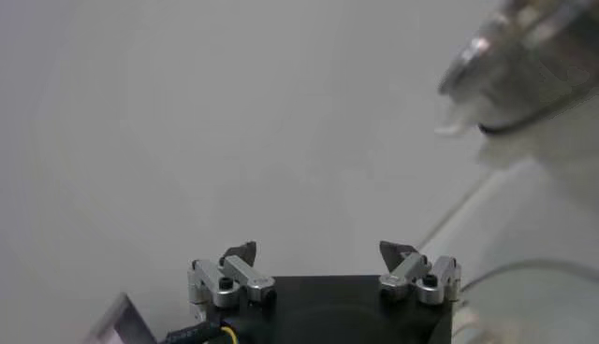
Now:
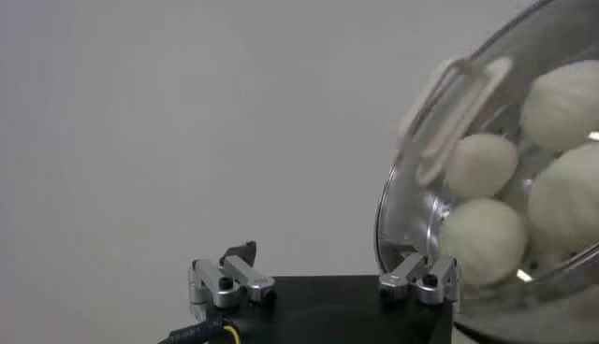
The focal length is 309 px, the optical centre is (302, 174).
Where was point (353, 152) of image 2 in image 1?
[425, 68]
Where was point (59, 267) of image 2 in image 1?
[161, 130]
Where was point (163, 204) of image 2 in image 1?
[251, 89]
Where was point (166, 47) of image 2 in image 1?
out of view
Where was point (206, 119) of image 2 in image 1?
[301, 20]
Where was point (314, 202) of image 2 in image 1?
[380, 109]
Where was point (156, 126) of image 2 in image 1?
[260, 22]
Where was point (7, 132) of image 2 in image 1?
[150, 14]
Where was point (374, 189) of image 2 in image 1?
[439, 105]
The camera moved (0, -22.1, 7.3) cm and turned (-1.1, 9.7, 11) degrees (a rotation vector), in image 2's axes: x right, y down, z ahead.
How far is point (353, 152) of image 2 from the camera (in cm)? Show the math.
Match in image 1: (425, 68)
Lens distortion: small
Without the rotation = (425, 68) rotated by (1.1, -9.7, -11) degrees = (347, 50)
Parallax in y = 50 - 152 = -102 px
Pixels from centre = 50 - 174 = -124 px
Depth = (focal length · move down - pixels from centre · move ahead) / parallax = (309 · (-22.1) - (-124) · 7.3) / (-102) = (-6828.9 - (-905.2)) / (-102) = -5923.7 / (-102) = 58.1 cm
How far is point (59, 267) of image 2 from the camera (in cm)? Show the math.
Match in image 1: (161, 130)
Lens distortion: small
Without the rotation = (161, 130) rotated by (1.1, -9.7, -11) degrees = (84, 155)
Parallax in y = 155 - 267 = -112 px
Pixels from centre = 155 - 174 = -19 px
Depth = (focal length · move down - pixels from centre · move ahead) / parallax = (309 · (-22.1) - (-19) · 7.3) / (-112) = (-6828.9 - (-138.7)) / (-112) = -6690.2 / (-112) = 59.7 cm
